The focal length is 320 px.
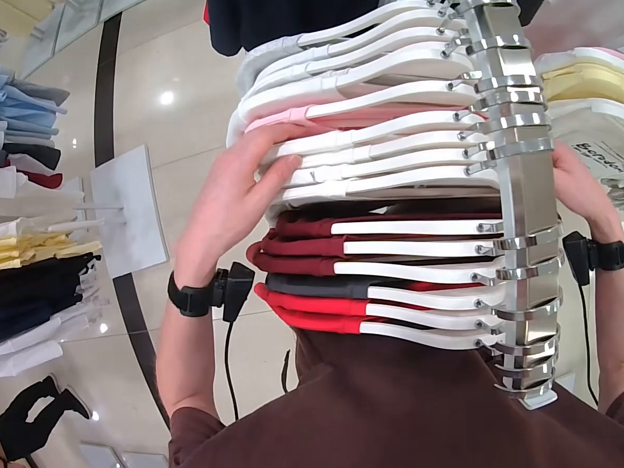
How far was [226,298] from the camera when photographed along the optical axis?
0.36 meters

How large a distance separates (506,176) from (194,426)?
373 mm

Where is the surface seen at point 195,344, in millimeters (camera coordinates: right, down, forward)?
(-138, 123, 344)

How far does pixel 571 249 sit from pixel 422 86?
0.28m

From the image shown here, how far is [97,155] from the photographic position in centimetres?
140.7

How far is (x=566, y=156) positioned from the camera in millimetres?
283

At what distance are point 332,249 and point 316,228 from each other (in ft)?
0.12

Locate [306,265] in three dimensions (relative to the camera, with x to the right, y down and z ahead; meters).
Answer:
(-0.006, 0.033, 0.344)

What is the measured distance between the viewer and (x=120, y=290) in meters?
1.48

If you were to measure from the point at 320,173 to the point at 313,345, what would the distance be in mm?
296

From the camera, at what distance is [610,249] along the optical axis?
263 millimetres

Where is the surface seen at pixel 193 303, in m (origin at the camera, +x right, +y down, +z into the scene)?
(-0.129, 0.071, 0.326)

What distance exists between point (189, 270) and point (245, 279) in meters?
0.07

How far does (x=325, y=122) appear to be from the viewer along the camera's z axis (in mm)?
358

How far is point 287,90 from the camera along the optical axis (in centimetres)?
31.8

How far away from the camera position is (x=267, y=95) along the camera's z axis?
0.33 metres

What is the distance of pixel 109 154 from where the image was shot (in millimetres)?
1384
